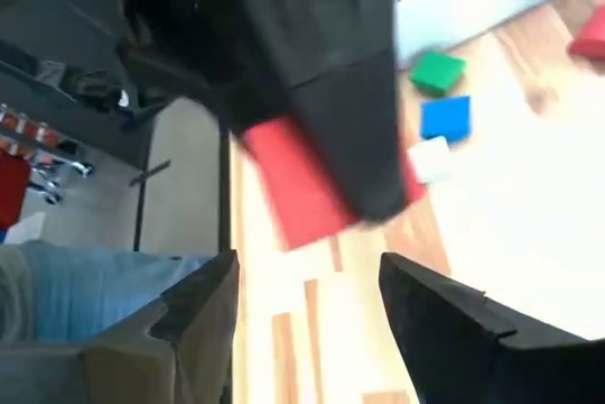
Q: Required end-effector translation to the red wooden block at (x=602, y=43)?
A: Right by 0.211 m, up by 0.072 m, forward by 0.175 m.
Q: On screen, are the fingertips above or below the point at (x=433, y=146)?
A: Below.
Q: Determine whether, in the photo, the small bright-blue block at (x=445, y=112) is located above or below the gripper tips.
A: Above.
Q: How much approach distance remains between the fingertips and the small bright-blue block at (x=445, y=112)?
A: 0.211 m.
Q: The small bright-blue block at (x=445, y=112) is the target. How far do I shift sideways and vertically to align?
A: Right by 0.128 m, up by 0.021 m.
